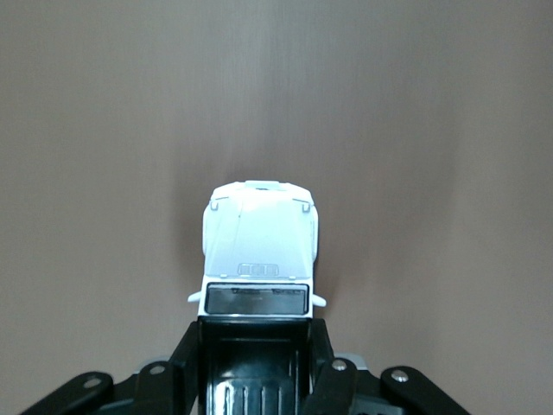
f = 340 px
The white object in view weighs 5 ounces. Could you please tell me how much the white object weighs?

The white object weighs 5 ounces.

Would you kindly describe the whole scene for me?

A white toy vehicle with a black interior sits between the black fingers of a gripper at the bottom of the view. Behind it is a plain, greyish-brown surface with soft shadows. Nothing else is visible on that surface.

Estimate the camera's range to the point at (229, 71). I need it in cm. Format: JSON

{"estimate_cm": 16.5}

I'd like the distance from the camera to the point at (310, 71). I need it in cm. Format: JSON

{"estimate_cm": 16.4}

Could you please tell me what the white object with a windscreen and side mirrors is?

It is a white toy vehicle that looks like a jeep.

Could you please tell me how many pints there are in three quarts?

There are six pints in three quarts.

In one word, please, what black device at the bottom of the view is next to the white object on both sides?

Gripper

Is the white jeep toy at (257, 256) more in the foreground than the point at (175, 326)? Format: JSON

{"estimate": true}

